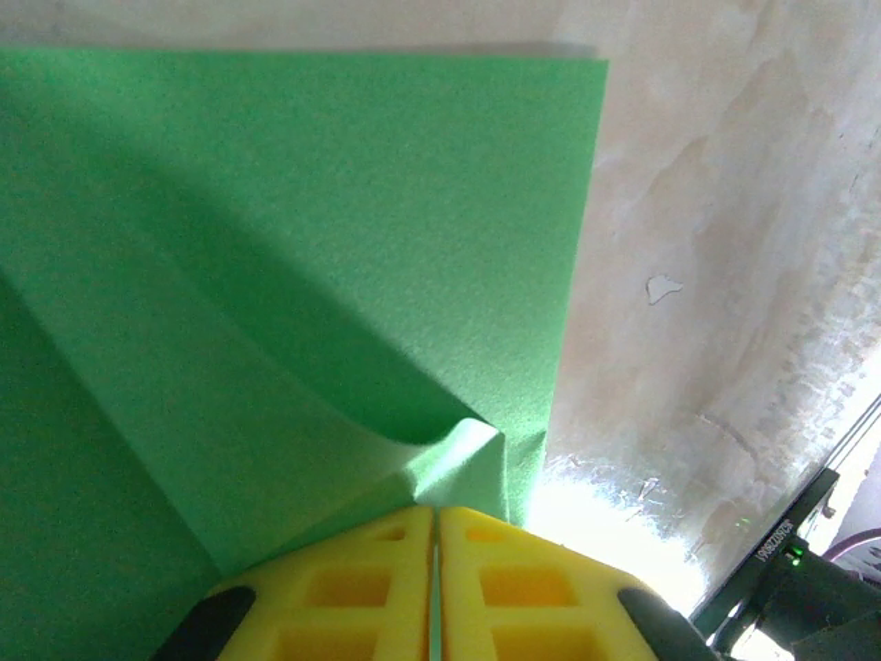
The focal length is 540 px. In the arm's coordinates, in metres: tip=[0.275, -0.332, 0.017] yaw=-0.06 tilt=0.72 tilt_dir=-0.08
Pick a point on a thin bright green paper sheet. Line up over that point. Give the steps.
Thin bright green paper sheet: at (285, 267)
Where the gripper would land: (431, 528)
Error right in the picture ≈ -0.021 m
Error up in the picture ≈ 0.054 m
Picture right, in the arm's axes = (cos(yaw), sin(yaw)) = (cos(-0.06), sin(-0.06)) = (0.998, -0.060)
Picture up, in the arm's axes = (-sin(yaw), cos(yaw)) = (0.060, 0.998)
Move = error right × picture right + error up × picture up = -0.021 × (0.998, -0.060) + 0.054 × (0.060, 0.998) = (-0.018, 0.055) m
Target = tip + move = (0.275, -0.332) + (-0.018, 0.055) = (0.257, -0.277) m
Length of the move = √((-0.018)² + 0.055²) = 0.058 m
Lined up before the move (within 0.02 m)? 0.058 ≥ 0.02, so no
